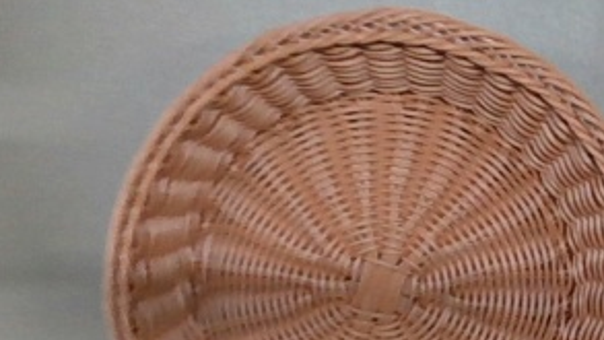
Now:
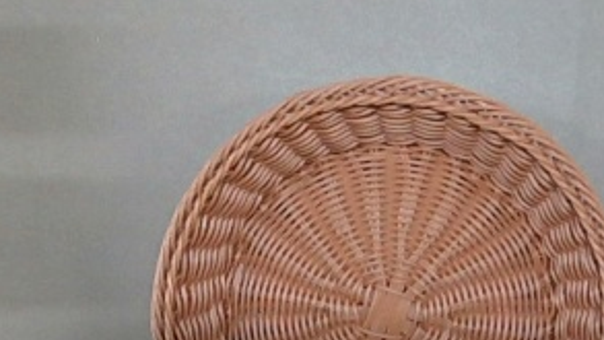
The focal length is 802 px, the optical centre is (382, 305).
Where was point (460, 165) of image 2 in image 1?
[462, 116]
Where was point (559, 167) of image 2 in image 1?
[579, 116]
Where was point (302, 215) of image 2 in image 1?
[278, 176]
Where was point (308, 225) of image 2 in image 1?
[286, 188]
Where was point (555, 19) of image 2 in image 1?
out of view
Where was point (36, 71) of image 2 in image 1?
out of view
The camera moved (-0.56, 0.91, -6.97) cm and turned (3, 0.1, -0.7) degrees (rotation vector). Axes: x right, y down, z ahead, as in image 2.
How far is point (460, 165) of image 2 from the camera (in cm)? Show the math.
Match in image 1: (462, 116)
Lens distortion: small
Corrected for the turn = (462, 116) rotated by (-3, -0.1, 0.7) degrees = (462, 161)
Disparity in y = 161 − 165 = -4 px, too small to triangulate
Depth by eye ≈ 51.9 cm
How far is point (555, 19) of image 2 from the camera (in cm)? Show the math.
Match in image 1: out of view, so can't triangulate
Depth by eye ≈ 51.7 cm
